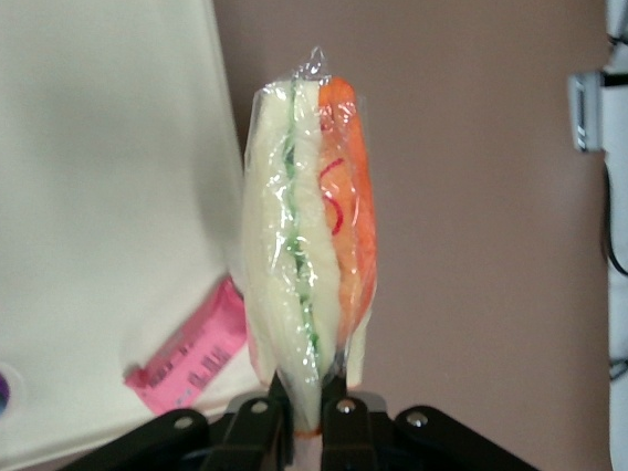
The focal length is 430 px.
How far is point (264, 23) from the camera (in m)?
0.35
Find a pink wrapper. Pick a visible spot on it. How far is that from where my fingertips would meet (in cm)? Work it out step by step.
Where the fingertips would meet: at (316, 370), depth ≈ 15.5 cm
Pink wrapper: at (189, 362), depth ≈ 32.9 cm
Forward = object depth − fingertip depth = 32.9 − 15.5 = 17.4 cm
Right of the fingertips ≈ -10.9 cm
Down from the fingertips ≈ 5.4 cm
Total distance = √(forward² + right² + down²) = √(17.4² + (-10.9)² + 5.4²) = 21.2 cm
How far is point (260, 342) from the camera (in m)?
0.14
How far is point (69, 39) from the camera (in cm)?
31.4
